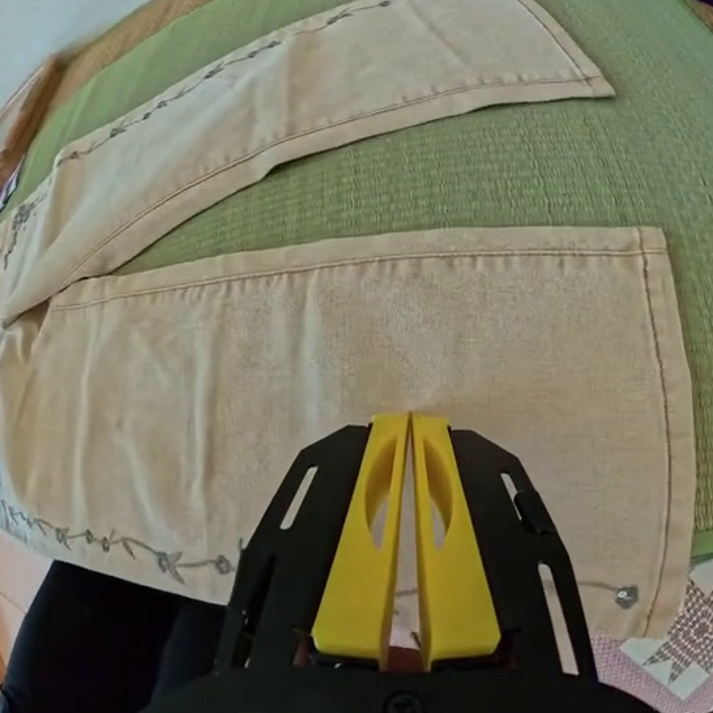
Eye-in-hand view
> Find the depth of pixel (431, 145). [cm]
21.4 centimetres
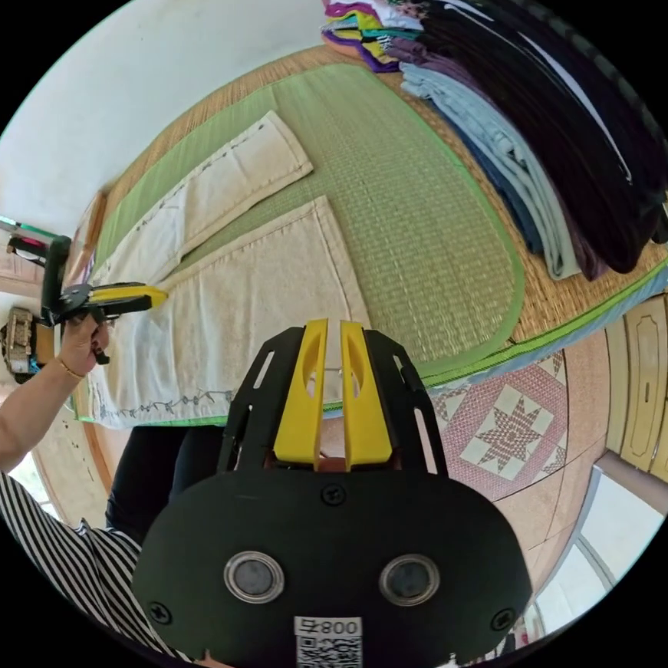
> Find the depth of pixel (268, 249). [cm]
23.6 centimetres
